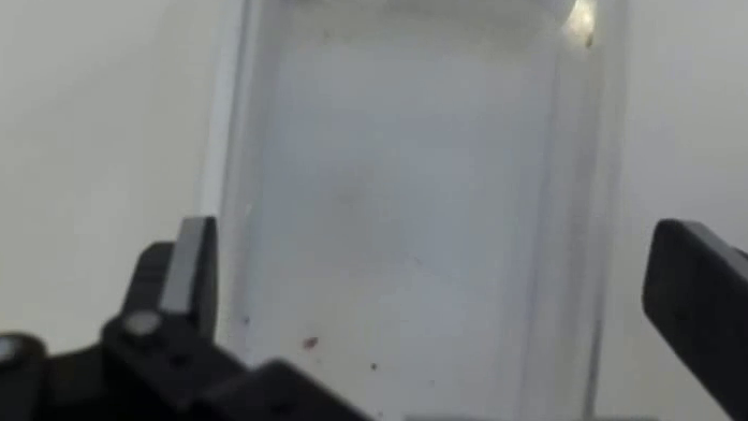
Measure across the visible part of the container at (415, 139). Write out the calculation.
Real size ≈ 11.7 cm
Edges: (212, 157), (611, 195)
Apparent size = √((611 − 212)² + (195 − 157)²) = 401 px
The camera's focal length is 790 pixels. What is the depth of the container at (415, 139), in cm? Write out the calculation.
Depth = focal length × real size / apparent size = 790 × 11.7 / 401 = 23.0 cm
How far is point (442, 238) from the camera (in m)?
0.229
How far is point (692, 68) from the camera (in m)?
0.230
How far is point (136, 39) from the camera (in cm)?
23.4
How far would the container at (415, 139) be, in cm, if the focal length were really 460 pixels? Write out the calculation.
Depth = focal length × real size / apparent size = 460 × 11.7 / 401 = 13.4 cm
